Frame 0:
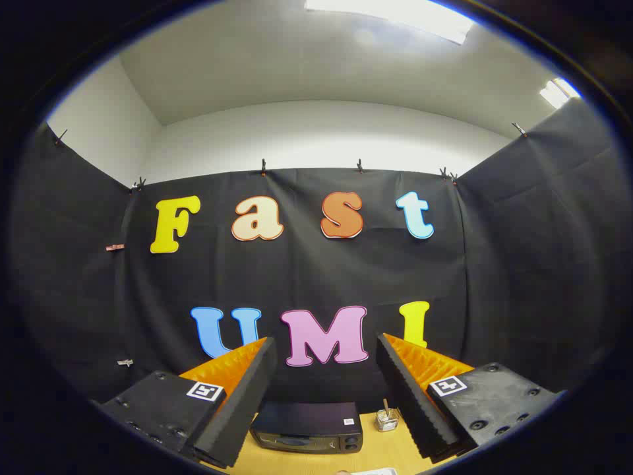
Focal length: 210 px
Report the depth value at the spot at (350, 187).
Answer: 98.4 cm.
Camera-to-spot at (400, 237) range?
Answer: 92.2 cm.
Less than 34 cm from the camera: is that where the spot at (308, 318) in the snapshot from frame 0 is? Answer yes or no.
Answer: No.
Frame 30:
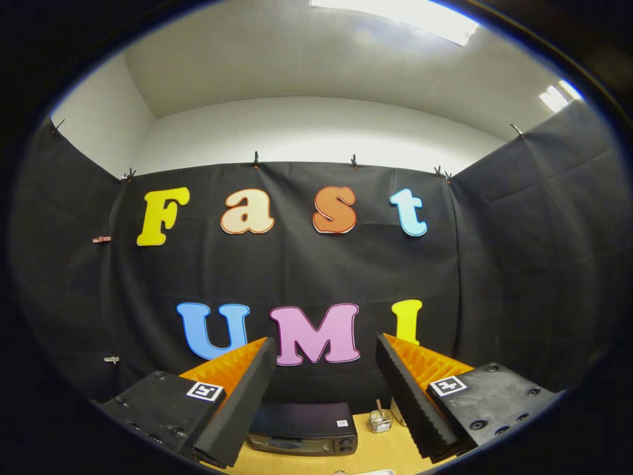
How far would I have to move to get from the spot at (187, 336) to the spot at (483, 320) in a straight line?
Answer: 141.0 cm.
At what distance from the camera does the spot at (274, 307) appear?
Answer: 77.9 cm.
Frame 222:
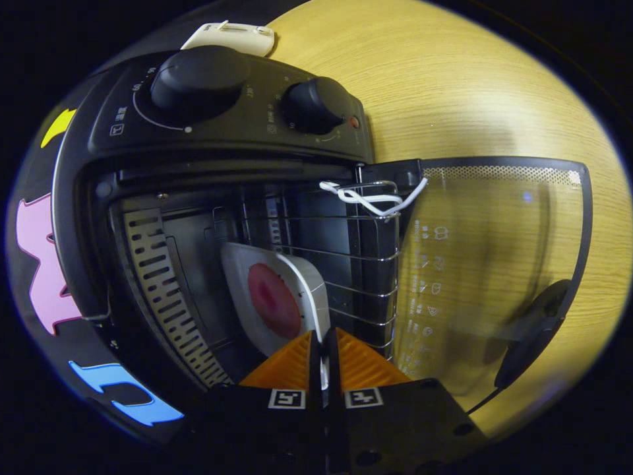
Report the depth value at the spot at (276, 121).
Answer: 8.9 cm.
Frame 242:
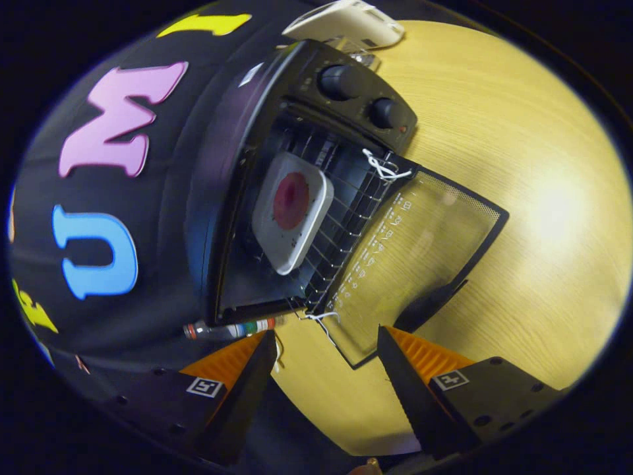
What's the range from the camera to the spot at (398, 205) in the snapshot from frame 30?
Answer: 96.6 cm.
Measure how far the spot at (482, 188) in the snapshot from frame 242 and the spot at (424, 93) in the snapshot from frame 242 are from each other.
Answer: 18.0 cm.
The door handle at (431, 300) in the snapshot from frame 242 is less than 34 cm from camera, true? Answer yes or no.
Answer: Yes.
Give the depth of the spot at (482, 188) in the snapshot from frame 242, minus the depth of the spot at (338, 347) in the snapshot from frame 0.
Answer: -59.4 cm.
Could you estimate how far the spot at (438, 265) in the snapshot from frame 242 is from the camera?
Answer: 20.3 cm.
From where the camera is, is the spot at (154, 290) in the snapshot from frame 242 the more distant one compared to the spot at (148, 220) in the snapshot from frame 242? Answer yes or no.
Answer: Yes.
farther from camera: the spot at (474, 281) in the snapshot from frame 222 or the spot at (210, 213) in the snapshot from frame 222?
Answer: The spot at (210, 213) in the snapshot from frame 222.
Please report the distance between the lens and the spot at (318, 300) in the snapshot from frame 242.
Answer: 27.9 cm.
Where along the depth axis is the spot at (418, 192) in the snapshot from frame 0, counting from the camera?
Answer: 100.4 cm.
